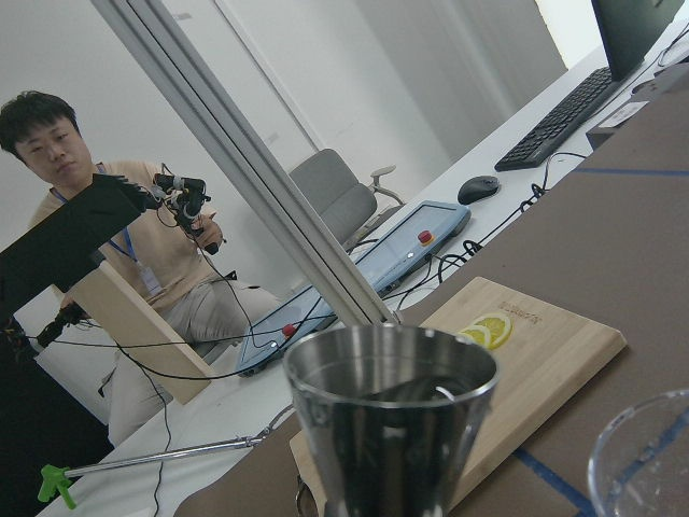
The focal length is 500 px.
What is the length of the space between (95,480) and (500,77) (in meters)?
2.363

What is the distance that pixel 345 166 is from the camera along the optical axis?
2.549 m

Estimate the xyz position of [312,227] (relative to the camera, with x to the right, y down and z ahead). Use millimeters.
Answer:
(-42, -43, 648)

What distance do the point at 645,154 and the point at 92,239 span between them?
109.4 centimetres

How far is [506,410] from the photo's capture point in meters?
0.456

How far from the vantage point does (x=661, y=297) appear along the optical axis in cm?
47.3

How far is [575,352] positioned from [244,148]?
1.398 ft

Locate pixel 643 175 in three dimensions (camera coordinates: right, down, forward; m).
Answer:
(0.391, -0.113, 0.655)

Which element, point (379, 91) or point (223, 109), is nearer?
point (223, 109)

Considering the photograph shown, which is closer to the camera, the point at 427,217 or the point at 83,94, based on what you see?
the point at 427,217

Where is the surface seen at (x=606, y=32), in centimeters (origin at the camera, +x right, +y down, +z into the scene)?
(42.9, -37.5, 81.8)

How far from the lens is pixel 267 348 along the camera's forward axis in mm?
1146

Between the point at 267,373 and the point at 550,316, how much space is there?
74.1 cm

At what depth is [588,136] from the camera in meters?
0.944

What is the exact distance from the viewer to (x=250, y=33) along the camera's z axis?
2407 millimetres

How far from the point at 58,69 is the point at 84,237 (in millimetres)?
1444

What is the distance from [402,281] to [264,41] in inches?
72.45

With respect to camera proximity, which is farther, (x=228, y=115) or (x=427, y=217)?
(x=427, y=217)

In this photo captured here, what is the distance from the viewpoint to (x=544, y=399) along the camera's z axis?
44.1cm

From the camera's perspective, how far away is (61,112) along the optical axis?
1.492 metres

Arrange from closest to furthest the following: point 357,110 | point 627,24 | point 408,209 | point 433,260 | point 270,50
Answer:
point 627,24 → point 433,260 → point 408,209 → point 270,50 → point 357,110

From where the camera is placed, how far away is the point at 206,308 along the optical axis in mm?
1568

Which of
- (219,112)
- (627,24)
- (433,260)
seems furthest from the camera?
(433,260)
